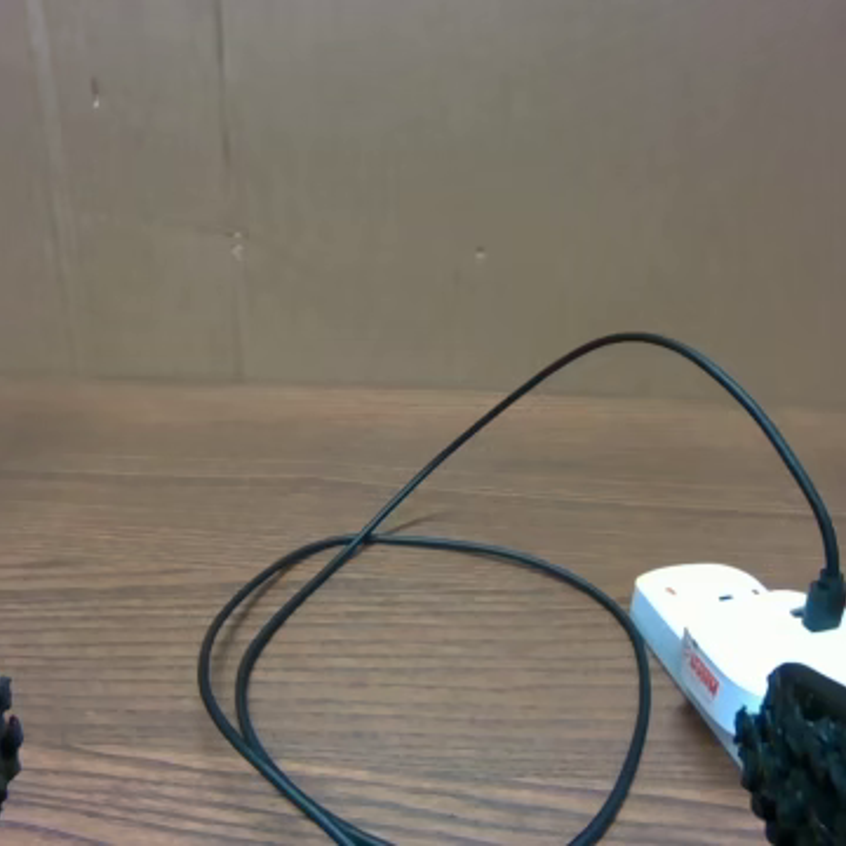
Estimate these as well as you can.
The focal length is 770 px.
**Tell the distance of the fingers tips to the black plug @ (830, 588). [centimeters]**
about 24.6 centimeters

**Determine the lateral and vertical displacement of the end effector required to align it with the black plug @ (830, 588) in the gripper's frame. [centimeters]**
right: 16.0 centimeters, down: 10.1 centimeters

